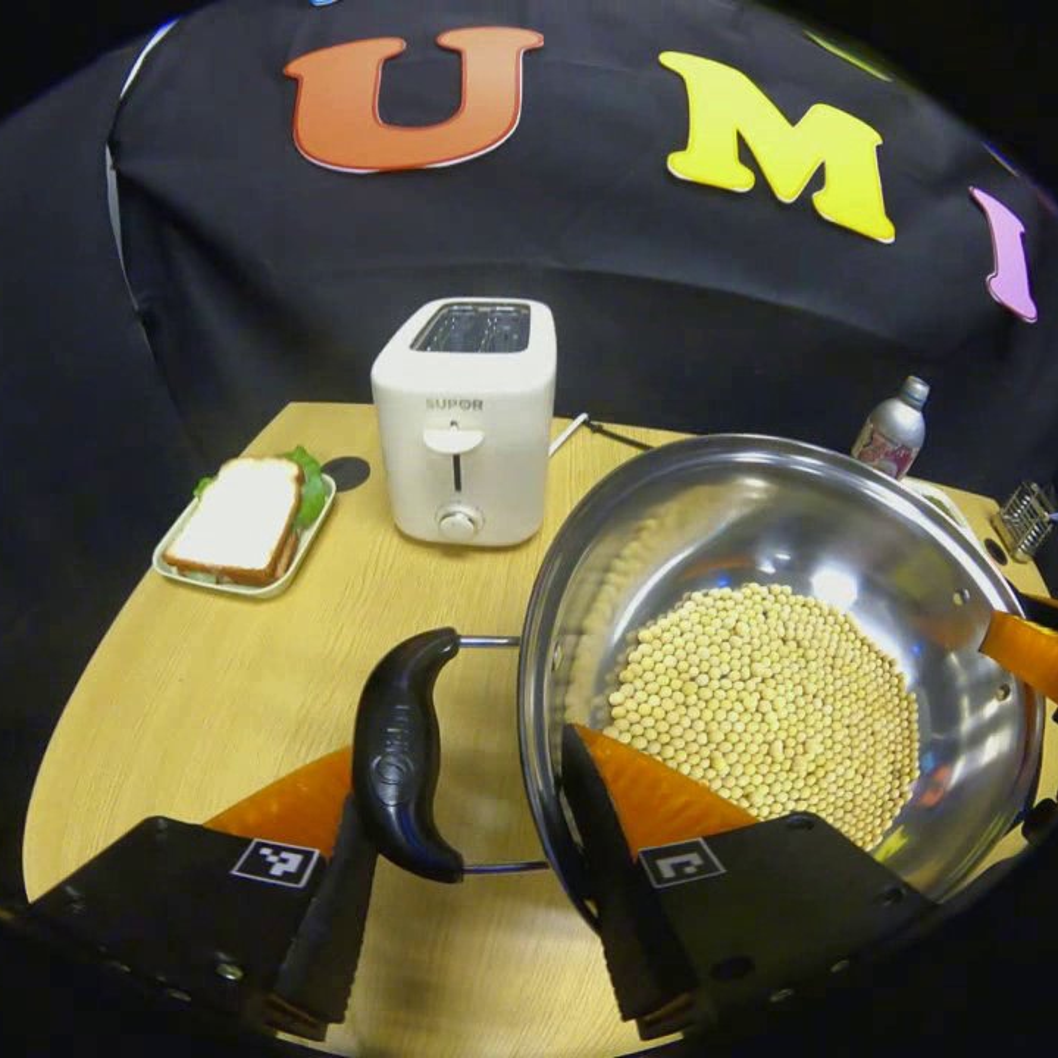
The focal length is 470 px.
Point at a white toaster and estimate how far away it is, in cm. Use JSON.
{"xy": [468, 362], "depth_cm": 27.9}
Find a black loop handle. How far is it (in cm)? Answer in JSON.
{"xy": [396, 725], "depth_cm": 11.4}
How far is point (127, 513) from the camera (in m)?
0.510
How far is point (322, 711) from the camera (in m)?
0.259
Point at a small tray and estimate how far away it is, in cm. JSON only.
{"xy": [271, 589], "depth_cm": 30.7}
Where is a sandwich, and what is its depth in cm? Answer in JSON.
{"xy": [265, 494], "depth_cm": 34.8}
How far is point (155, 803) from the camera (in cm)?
19.1
